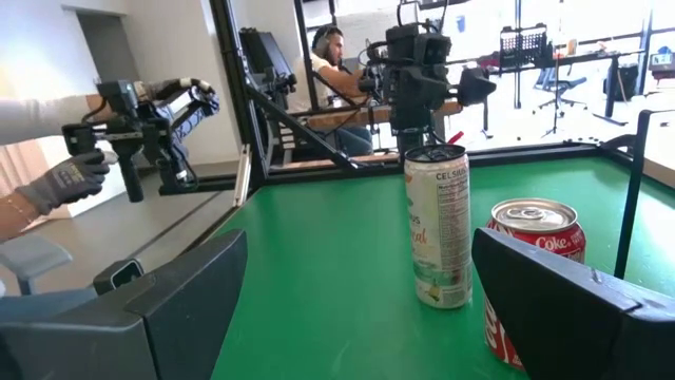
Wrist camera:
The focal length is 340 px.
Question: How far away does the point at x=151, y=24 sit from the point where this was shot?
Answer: 390.5 cm

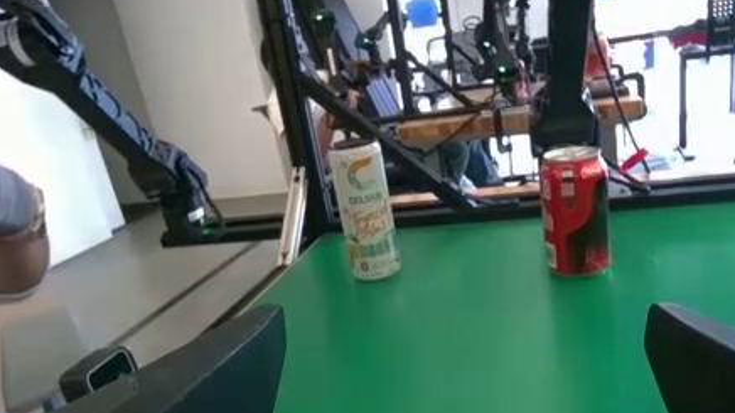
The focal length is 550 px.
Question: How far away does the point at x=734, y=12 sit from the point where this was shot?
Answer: 316.9 cm

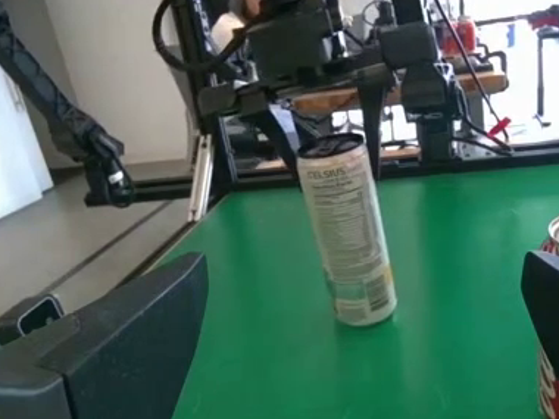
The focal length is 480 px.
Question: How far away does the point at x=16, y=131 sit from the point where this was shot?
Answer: 405.1 cm

